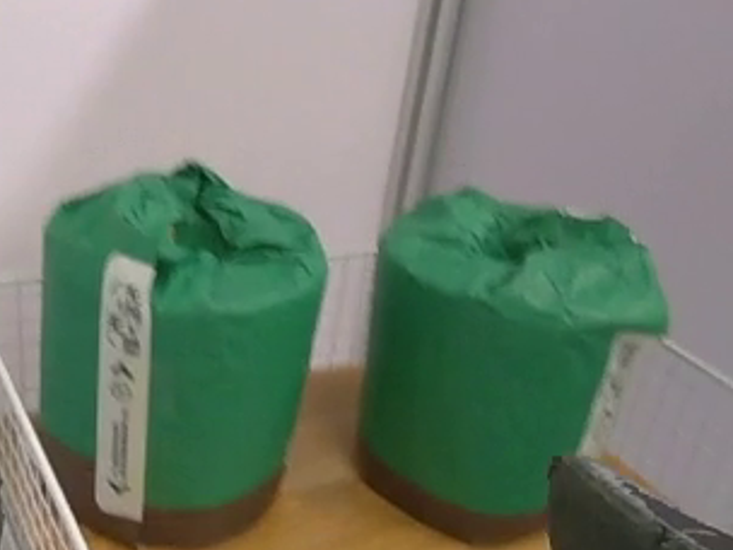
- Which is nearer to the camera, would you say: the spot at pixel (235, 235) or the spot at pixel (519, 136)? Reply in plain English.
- That's the spot at pixel (235, 235).
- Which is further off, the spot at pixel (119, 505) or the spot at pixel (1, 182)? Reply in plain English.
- My answer is the spot at pixel (1, 182).
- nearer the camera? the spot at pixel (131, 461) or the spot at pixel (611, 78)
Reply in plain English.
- The spot at pixel (131, 461), I think.
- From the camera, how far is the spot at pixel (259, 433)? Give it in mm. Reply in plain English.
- Maybe 364 millimetres.
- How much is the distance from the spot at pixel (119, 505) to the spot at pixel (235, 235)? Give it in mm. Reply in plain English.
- 116 millimetres
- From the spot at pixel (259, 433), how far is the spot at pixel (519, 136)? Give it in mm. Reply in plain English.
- approx 474 millimetres
